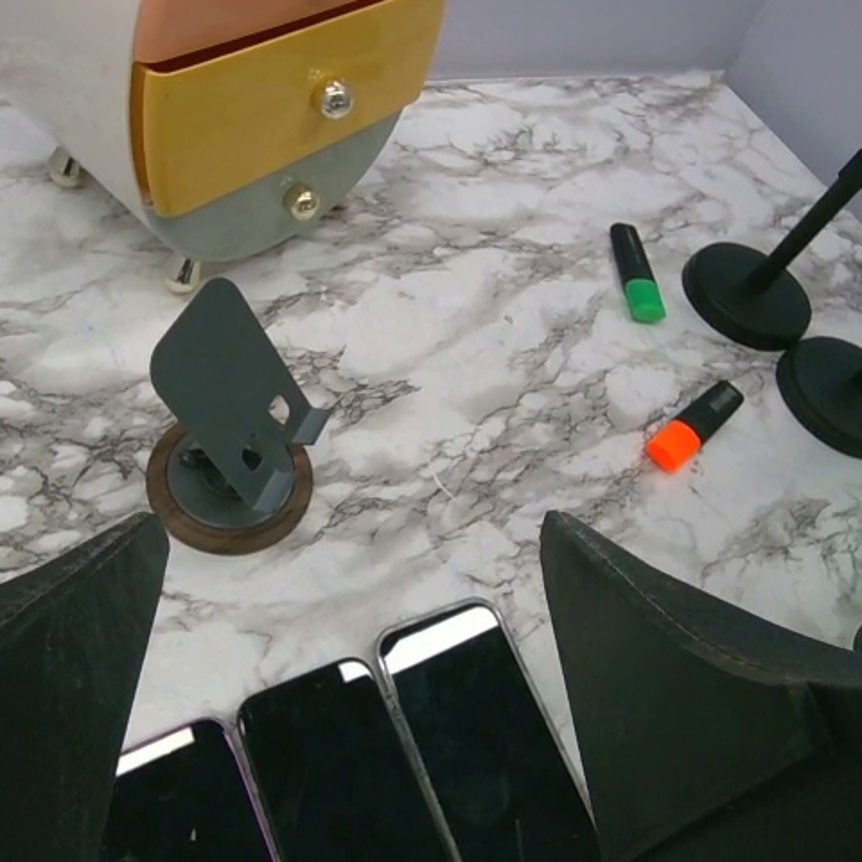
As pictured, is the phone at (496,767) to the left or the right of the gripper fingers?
Right.
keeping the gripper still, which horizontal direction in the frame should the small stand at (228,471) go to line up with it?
Right.
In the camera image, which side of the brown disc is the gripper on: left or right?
Right.
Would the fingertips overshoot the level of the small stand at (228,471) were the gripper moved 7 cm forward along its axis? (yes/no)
No.
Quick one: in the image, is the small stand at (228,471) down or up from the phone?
Up.
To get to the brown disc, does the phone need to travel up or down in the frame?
Up.
